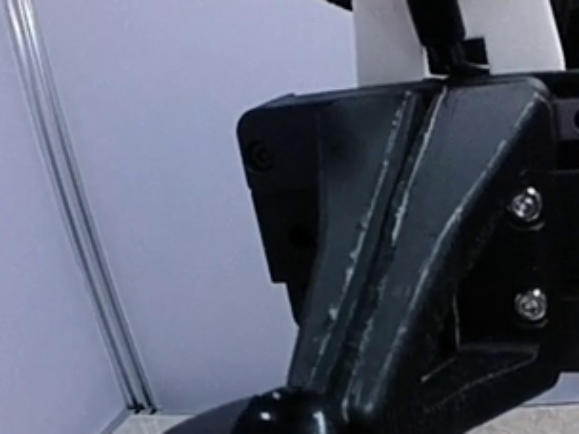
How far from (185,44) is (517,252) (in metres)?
0.732

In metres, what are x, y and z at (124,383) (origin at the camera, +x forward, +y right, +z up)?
(0.975, -0.251, -0.246)

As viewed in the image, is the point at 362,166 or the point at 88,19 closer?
the point at 362,166

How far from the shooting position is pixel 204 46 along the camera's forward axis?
793 mm

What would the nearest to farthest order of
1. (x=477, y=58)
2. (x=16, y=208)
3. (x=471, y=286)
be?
(x=471, y=286), (x=477, y=58), (x=16, y=208)

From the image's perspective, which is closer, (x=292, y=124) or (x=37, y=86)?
(x=292, y=124)

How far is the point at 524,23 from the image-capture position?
146 millimetres

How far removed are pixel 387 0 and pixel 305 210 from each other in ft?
0.174

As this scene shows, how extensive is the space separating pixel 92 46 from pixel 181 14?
0.142 metres

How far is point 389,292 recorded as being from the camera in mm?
92

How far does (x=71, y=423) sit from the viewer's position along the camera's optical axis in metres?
0.857

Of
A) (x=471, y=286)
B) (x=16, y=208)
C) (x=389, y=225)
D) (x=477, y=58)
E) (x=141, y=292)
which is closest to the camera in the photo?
(x=389, y=225)

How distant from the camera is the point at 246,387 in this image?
3.027 ft

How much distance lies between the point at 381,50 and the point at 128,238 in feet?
2.623

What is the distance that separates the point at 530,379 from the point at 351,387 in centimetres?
6.0

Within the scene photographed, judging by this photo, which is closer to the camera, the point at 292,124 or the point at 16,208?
the point at 292,124

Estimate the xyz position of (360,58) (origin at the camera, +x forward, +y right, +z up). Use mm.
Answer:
(163, 17, 40)

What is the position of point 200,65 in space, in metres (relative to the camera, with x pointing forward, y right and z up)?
(0.803, -0.108, 0.184)

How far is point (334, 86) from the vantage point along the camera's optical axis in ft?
2.467

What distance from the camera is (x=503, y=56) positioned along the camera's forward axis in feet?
0.492

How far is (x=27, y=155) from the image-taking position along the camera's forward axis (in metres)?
0.864

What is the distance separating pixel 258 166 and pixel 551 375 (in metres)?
0.081

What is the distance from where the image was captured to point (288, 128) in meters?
0.148
